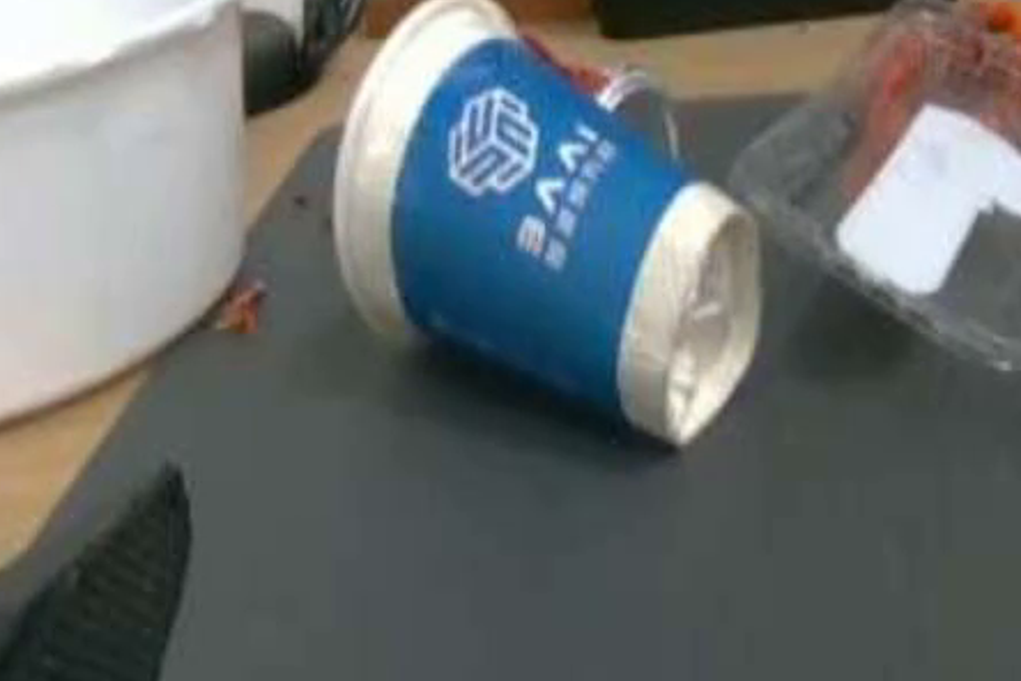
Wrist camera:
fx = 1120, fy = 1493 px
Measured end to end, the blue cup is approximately 5.4 inches.
